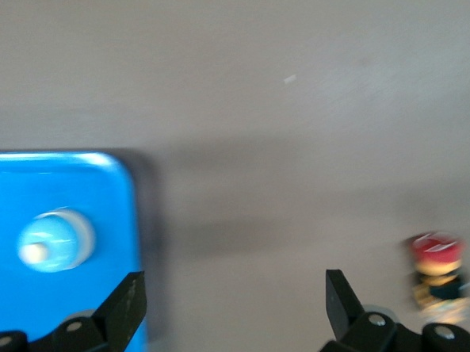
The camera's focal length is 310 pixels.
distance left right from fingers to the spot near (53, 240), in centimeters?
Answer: left by 18.7cm
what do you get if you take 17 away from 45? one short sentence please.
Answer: taking 17 away from 45 leaves 28.
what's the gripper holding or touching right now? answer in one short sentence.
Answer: it doesn't seem to be holding anything, as its jaws are open with just the bare surface between them.
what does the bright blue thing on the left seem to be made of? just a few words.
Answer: shiny, smooth plastic
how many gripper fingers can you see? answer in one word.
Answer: two
